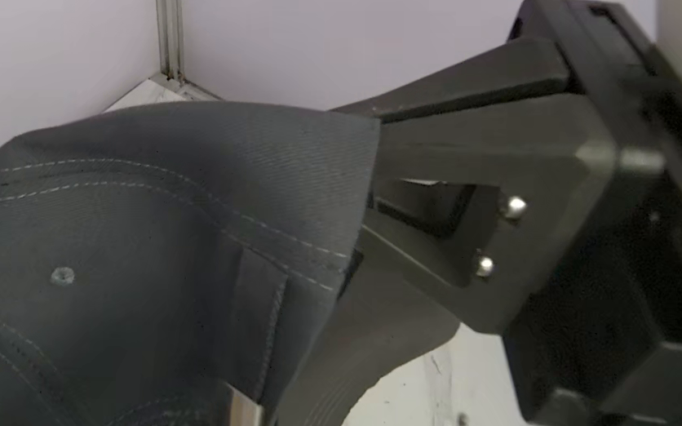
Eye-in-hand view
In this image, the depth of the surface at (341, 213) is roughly 14.0 centimetres.
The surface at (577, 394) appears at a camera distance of 15.0 centimetres.
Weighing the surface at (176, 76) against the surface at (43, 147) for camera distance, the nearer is the surface at (43, 147).
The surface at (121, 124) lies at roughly 14.9 centimetres from the camera.
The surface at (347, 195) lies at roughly 14.1 centimetres from the camera.
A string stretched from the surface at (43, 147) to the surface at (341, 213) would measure 9.1 centimetres.
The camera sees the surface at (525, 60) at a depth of 15.4 centimetres.
